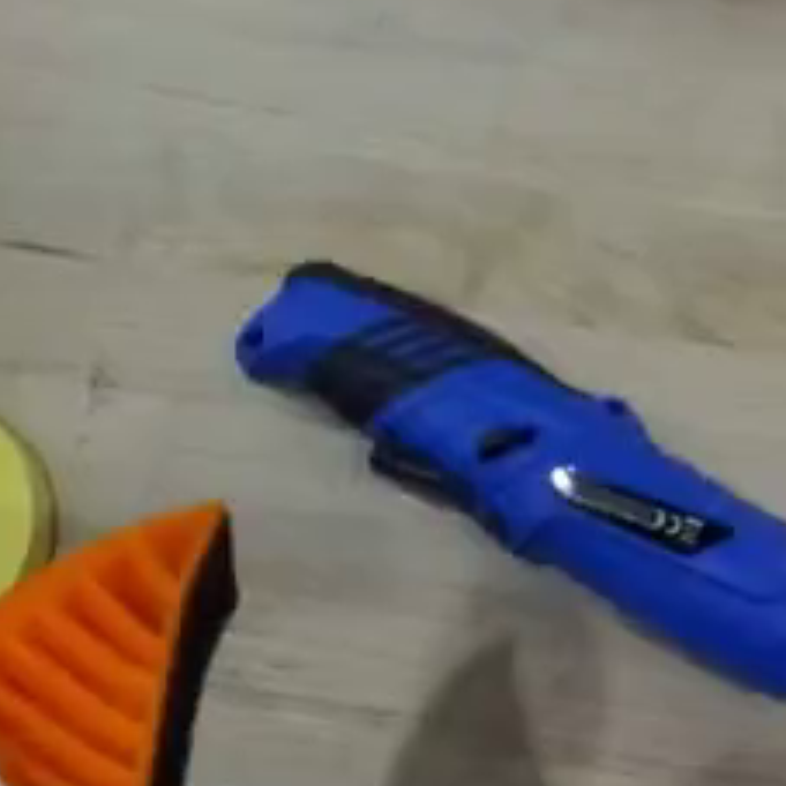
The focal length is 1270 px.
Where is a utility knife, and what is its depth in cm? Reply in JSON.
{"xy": [555, 503], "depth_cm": 35.5}
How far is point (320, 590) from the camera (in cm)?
39.3
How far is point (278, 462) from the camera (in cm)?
40.5
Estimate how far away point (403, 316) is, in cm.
38.0
